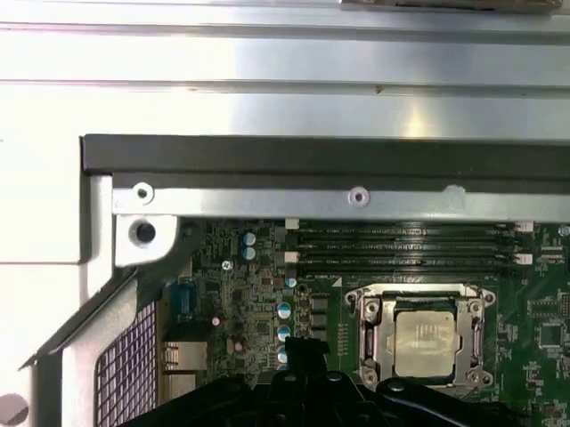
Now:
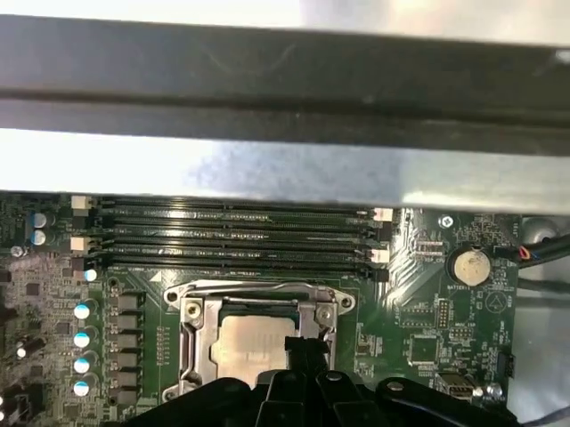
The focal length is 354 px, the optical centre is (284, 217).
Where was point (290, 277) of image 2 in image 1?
[445, 279]
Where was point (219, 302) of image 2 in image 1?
[393, 301]
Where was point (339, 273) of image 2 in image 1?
[483, 274]
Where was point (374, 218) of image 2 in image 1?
[517, 229]
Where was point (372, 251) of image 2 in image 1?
[517, 255]
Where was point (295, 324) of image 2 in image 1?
[453, 316]
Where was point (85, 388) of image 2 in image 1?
hidden
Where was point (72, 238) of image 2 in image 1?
[285, 253]
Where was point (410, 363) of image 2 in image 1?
[540, 346]
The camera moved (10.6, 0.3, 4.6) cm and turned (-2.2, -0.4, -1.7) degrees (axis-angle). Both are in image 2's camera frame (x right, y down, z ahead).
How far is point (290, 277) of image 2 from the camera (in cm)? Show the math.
In image 1: (445, 279)
Lens distortion: small
With the camera's turn undone = (445, 279) rotated by (2.2, 0.4, 1.7) degrees = (445, 270)
Shift in x = 445 - 290 = 155 px
Pixels from centre = 445 - 284 = 161 px
Depth = (focal length × move right - pixels from centre × move ahead) / shift = (354 × 10.6 - 161 × 4.6) / 155 = (3752.4 - 740.6) / 155 = 3011.8 / 155 = 19.4 cm
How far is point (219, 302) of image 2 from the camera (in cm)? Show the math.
In image 1: (393, 301)
Lens distortion: small
With the camera's turn undone = (393, 301) rotated by (2.2, 0.4, 1.7) degrees = (392, 290)
Shift in x = 392 - 219 = 173 px
Pixels from centre = 392 - 284 = 108 px
Depth = (focal length × move right - pixels from centre × move ahead) / shift = (354 × 10.6 - 108 × 4.6) / 173 = (3752.4 - 496.8) / 173 = 3255.6 / 173 = 18.8 cm
